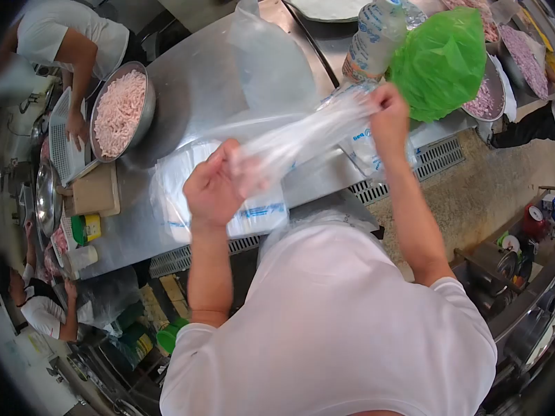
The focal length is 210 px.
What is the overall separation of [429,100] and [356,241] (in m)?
0.29

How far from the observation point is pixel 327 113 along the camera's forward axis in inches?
9.81

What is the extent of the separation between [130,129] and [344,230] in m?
0.64

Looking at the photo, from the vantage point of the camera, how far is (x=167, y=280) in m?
1.60

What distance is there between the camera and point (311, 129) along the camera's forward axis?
0.25 metres

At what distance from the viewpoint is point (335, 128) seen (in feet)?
0.88

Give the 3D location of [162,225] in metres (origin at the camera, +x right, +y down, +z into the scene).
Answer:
(-0.329, 0.051, 0.544)

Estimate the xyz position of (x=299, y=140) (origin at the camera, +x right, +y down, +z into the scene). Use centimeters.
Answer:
(2.7, -8.4, 25.5)

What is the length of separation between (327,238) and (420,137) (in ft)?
1.24

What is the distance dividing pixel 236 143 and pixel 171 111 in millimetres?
513

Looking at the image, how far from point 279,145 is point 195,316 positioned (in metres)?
0.34

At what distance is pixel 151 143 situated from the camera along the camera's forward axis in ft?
2.08

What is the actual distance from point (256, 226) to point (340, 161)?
27.8 cm

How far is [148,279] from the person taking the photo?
1.80 metres

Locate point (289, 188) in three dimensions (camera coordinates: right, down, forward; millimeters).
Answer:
(30, -50, 541)

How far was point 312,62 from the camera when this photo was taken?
0.48 m

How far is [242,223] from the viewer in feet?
1.88

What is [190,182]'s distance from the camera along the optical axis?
0.25 m
